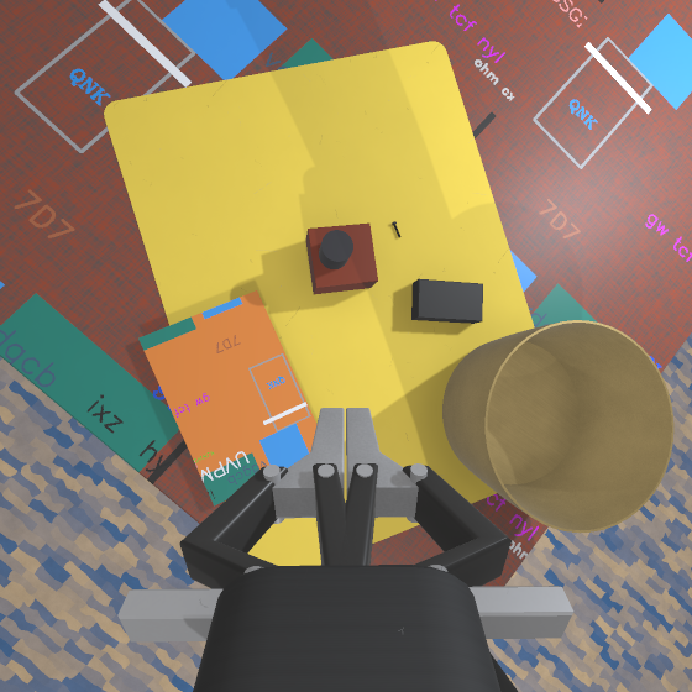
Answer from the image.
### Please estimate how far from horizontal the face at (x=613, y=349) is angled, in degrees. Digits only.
87

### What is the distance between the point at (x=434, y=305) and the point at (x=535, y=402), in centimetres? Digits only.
16.0

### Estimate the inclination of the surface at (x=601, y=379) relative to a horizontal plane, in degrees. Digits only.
85

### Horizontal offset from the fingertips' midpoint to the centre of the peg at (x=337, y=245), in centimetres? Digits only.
13.0

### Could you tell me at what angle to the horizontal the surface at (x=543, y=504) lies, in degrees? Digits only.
86

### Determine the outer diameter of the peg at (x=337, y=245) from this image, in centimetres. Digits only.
2.9

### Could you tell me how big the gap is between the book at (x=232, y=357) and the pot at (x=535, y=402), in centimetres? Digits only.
12.5

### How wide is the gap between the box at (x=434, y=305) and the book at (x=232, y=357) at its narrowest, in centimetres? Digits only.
13.7

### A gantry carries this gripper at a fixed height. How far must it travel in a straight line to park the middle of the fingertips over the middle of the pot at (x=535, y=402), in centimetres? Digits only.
22.9

